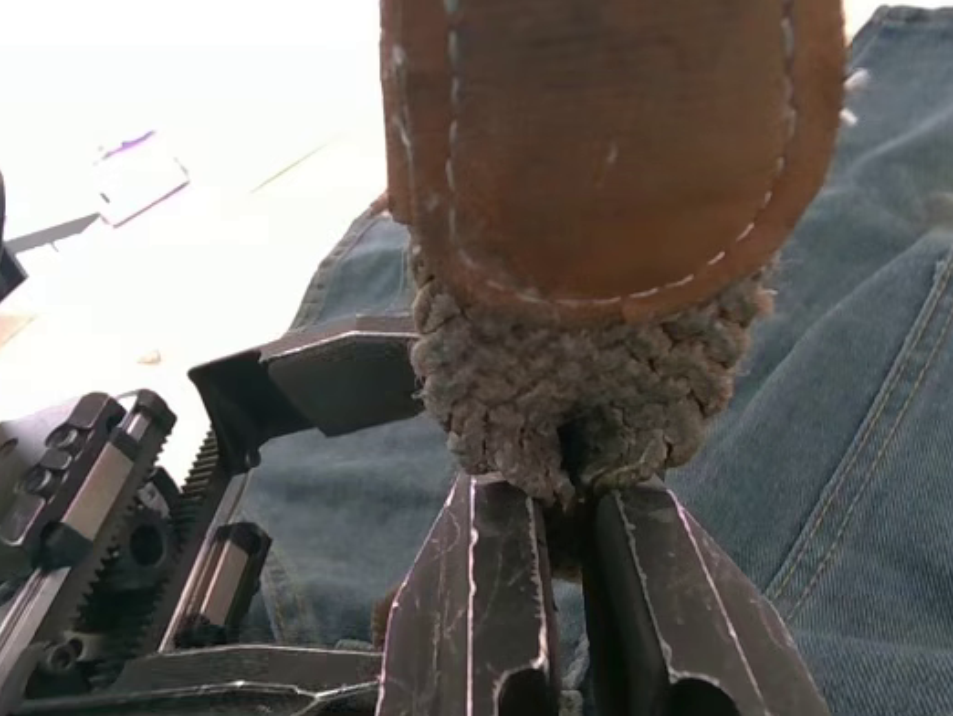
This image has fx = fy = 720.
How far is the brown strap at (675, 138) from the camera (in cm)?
6.3
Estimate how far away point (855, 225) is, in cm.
28.4
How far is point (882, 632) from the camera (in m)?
0.179
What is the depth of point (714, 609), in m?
0.065
